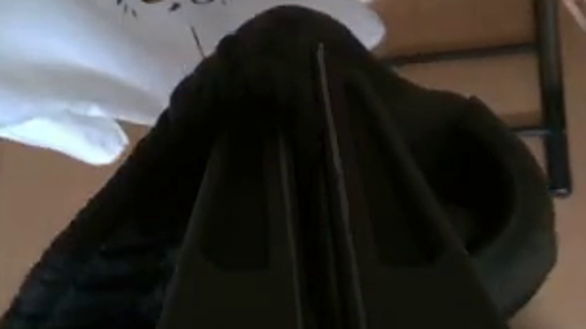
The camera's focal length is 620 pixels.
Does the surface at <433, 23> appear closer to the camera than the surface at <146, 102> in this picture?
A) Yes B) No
B) No
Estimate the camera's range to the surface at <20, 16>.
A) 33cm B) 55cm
B) 55cm
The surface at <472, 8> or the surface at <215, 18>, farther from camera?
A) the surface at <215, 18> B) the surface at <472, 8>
B) the surface at <472, 8>
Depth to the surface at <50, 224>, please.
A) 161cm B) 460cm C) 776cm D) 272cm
A) 161cm
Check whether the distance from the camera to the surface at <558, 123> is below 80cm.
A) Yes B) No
B) No
